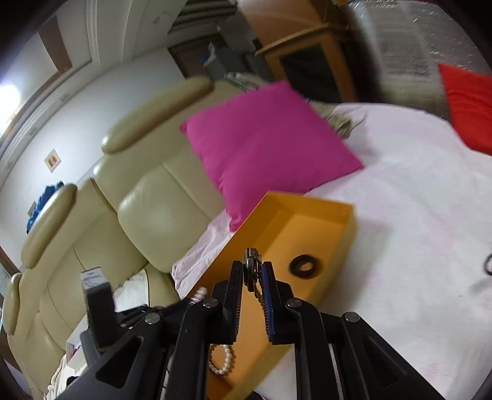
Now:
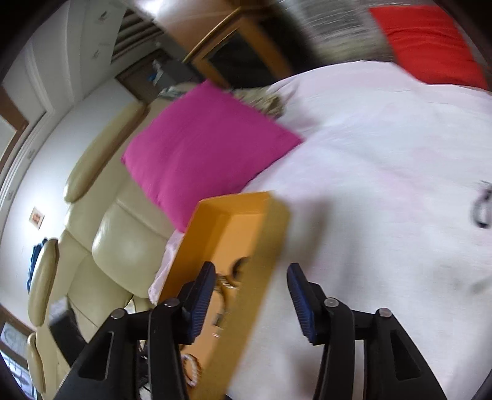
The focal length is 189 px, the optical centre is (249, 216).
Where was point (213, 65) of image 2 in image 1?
[283, 67]
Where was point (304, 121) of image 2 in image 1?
[366, 150]
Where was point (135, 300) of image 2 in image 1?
[148, 271]
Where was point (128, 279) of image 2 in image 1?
[153, 249]
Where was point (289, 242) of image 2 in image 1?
[350, 252]
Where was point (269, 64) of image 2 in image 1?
[338, 84]
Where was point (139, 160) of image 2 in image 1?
[207, 133]
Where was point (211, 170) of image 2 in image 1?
[283, 168]
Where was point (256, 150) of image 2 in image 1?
[325, 162]
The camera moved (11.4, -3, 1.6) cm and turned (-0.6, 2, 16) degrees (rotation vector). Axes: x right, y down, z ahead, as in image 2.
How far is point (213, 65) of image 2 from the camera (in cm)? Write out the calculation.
Same point in image 1: (283, 67)
Lens distortion: too large to triangulate
Estimated depth ≈ 72.2 cm
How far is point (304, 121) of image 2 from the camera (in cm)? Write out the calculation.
Same point in image 1: (366, 150)
Lens distortion: too large to triangulate
Estimated depth ≈ 47.5 cm
